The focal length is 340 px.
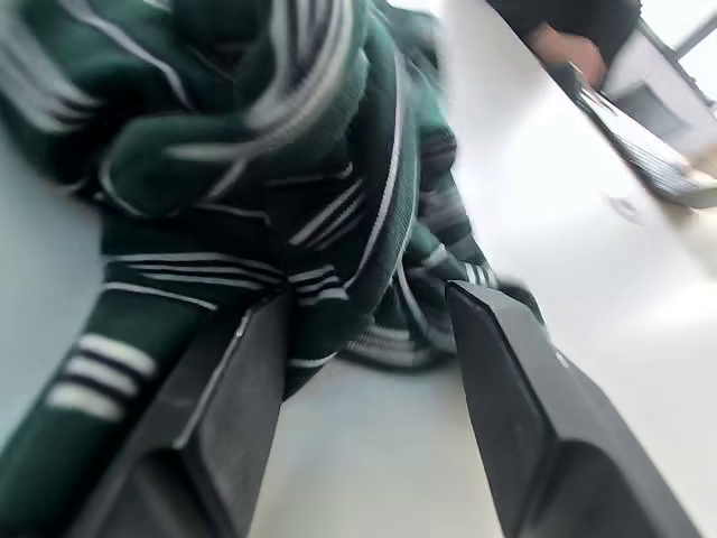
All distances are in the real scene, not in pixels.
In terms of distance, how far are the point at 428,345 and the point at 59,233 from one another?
10.5cm

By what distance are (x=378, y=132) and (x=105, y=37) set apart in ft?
0.202

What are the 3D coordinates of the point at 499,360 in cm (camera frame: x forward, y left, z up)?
(6.4, -2.5, -1.5)

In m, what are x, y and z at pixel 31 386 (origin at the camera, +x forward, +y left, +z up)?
(0.067, 0.066, -0.021)

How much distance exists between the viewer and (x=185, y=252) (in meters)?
0.083

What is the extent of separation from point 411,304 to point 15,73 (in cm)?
11.2

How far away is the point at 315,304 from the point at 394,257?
2.4cm

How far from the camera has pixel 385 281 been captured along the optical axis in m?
0.088

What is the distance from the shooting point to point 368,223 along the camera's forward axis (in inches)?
3.27

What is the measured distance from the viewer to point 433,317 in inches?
4.34

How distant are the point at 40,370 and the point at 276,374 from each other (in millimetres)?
47

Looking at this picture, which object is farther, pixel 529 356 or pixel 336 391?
pixel 336 391

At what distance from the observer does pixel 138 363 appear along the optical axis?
0.210ft

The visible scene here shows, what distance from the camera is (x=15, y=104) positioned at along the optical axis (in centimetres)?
7.5

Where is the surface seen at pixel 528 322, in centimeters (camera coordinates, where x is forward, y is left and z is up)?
(6.9, -3.3, -0.8)

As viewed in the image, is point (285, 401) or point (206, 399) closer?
point (206, 399)

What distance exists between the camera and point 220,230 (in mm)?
84

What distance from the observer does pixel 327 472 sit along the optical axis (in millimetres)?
85

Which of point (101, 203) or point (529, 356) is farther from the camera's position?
point (101, 203)

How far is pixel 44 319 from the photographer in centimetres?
7.4
